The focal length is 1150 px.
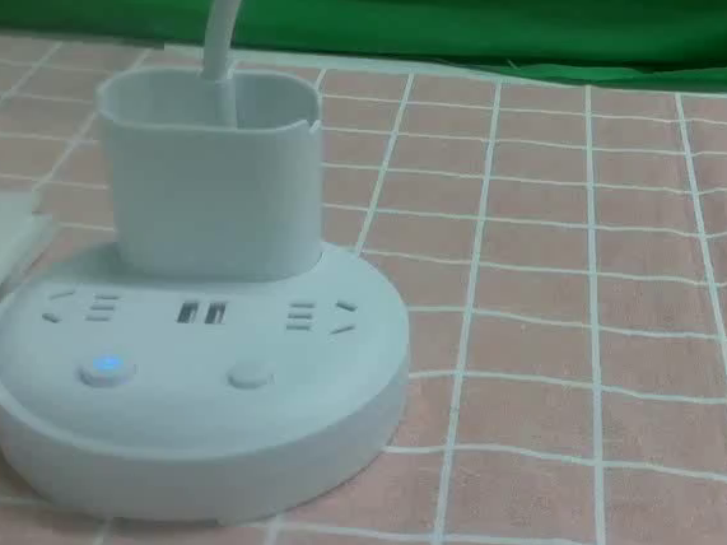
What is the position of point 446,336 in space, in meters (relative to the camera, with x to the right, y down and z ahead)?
(0.030, 0.024, 0.422)

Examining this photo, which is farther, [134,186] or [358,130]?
[358,130]

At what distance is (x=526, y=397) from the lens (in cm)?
39.2

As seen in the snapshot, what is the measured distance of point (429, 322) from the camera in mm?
428

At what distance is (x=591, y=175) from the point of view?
533 millimetres

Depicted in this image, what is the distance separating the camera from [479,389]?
39.5cm

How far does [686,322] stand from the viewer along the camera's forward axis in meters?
0.432

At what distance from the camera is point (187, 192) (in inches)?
15.04

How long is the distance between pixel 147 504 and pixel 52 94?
0.328m

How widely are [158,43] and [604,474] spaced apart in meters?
0.415

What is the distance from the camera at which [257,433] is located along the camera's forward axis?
333 mm

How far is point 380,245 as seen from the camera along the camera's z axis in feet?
1.565

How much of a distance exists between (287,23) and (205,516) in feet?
1.237

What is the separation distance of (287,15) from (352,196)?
0.177 m

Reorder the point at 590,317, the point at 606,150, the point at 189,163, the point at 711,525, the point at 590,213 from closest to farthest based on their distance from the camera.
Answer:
the point at 711,525
the point at 189,163
the point at 590,317
the point at 590,213
the point at 606,150

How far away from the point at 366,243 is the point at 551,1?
222mm

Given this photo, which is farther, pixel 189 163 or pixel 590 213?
pixel 590 213

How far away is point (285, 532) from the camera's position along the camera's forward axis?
1.102 feet

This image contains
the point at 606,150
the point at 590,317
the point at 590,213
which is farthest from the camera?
the point at 606,150

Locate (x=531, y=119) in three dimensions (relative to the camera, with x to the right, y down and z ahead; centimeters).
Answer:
(8.5, -7.8, 58.5)

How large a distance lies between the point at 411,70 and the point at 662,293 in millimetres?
236

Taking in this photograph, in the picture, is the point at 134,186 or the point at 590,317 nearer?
the point at 134,186

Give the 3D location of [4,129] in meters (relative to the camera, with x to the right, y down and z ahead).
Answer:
(-0.169, -0.067, 0.569)
